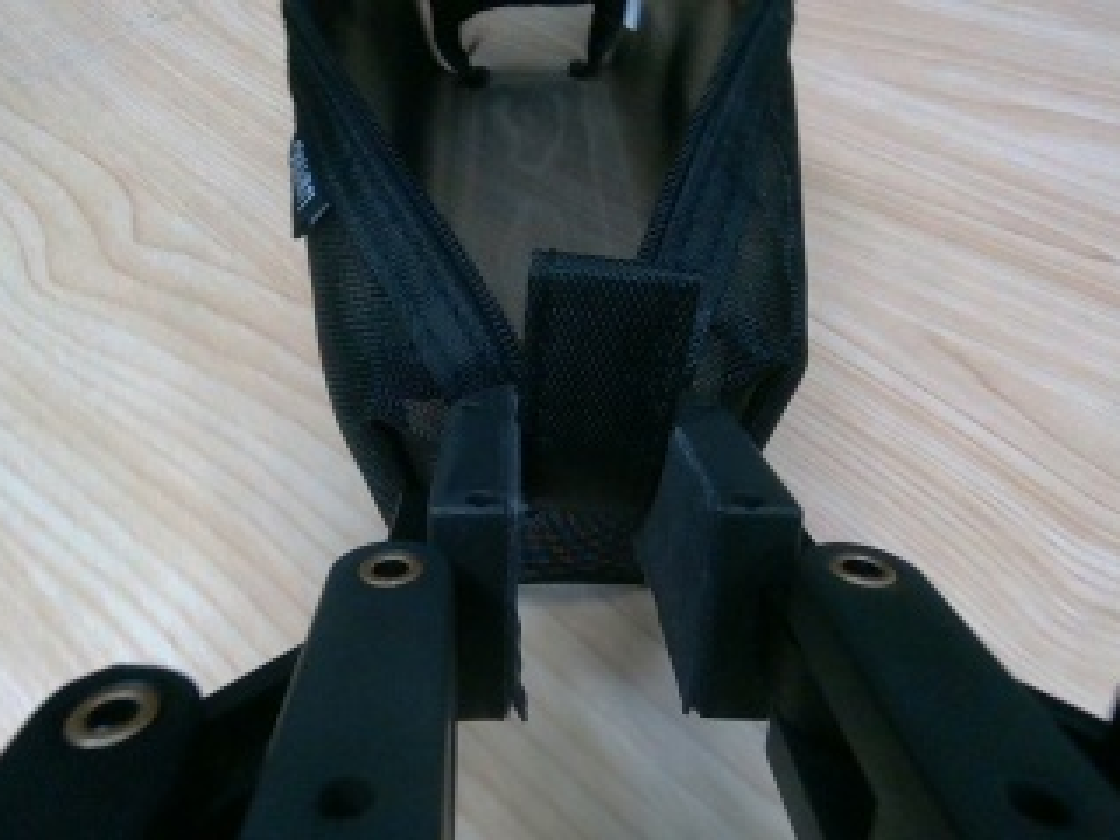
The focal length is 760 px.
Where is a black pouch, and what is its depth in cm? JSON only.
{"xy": [551, 211], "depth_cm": 21.6}
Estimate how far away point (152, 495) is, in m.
0.167
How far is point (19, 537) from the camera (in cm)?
16.2
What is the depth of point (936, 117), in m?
0.245
